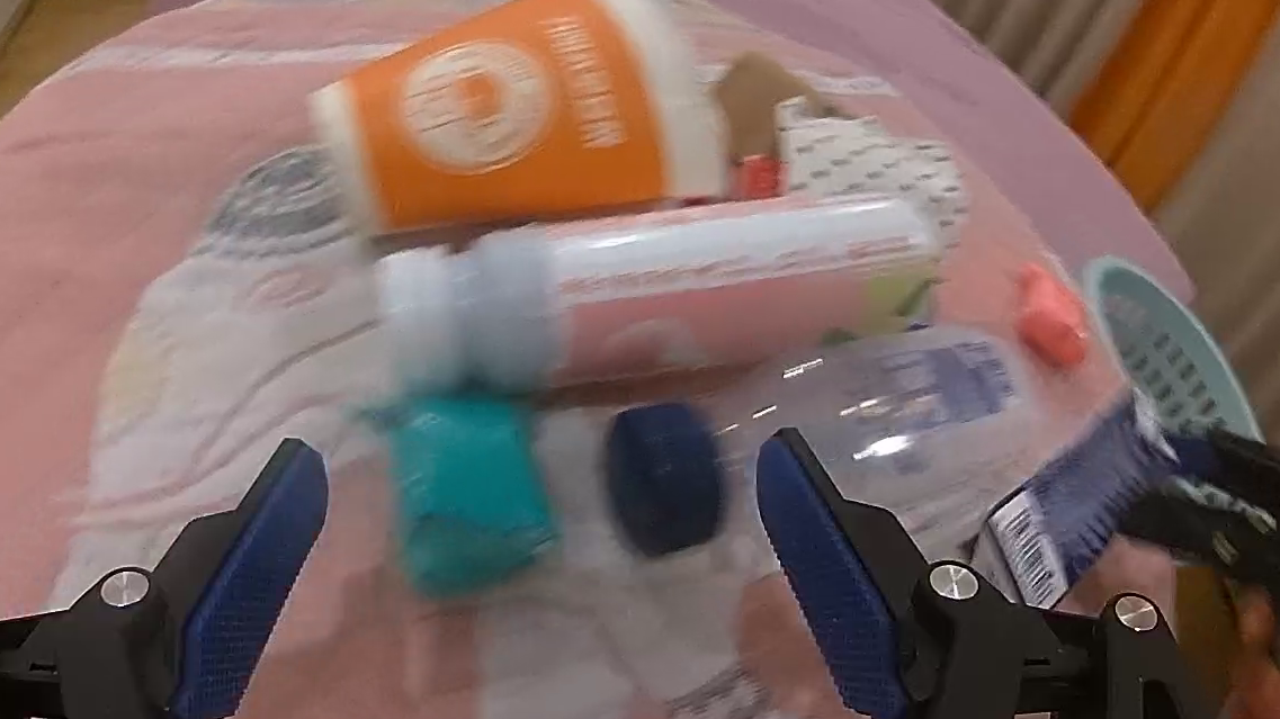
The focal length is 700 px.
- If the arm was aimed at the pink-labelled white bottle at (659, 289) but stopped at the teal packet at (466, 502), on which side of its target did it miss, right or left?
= left
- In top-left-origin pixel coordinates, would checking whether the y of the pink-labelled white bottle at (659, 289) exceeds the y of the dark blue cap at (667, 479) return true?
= no
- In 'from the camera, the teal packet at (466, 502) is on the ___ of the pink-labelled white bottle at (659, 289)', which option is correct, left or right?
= left
